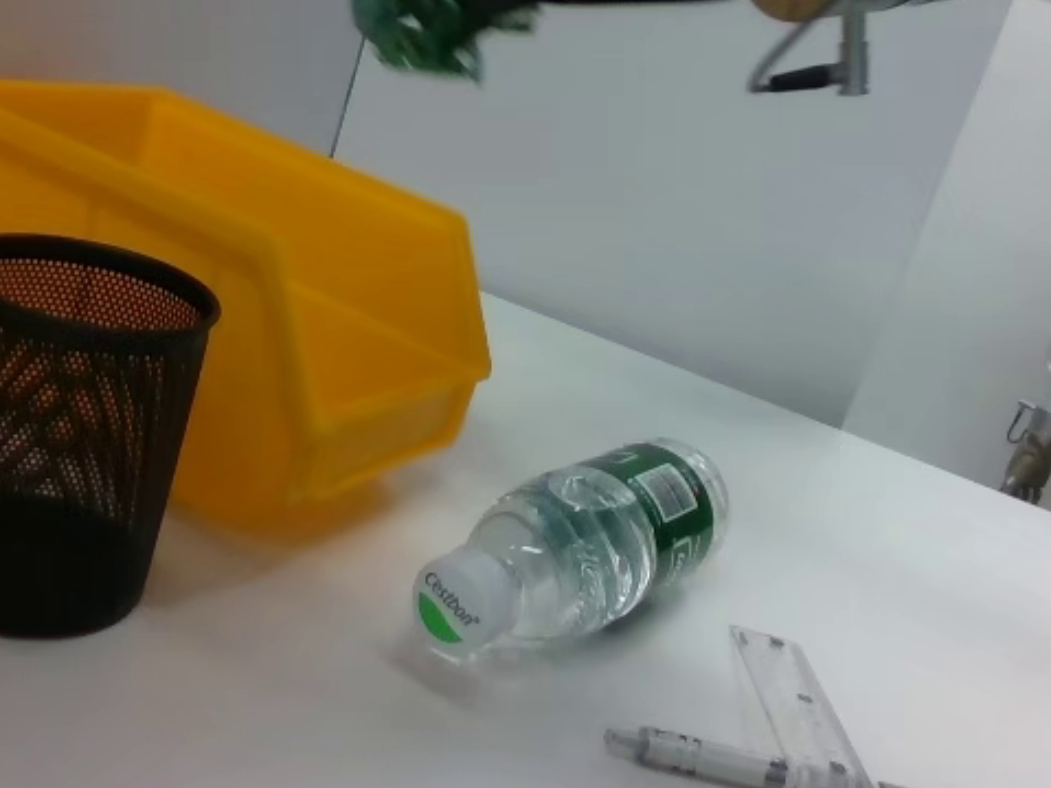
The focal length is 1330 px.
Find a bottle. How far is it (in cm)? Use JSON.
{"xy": [573, 547], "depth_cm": 47.2}
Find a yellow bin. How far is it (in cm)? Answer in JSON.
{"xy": [347, 343], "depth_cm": 60.0}
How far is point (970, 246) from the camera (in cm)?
244.0
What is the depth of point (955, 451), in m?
2.499
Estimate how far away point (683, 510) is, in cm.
52.2
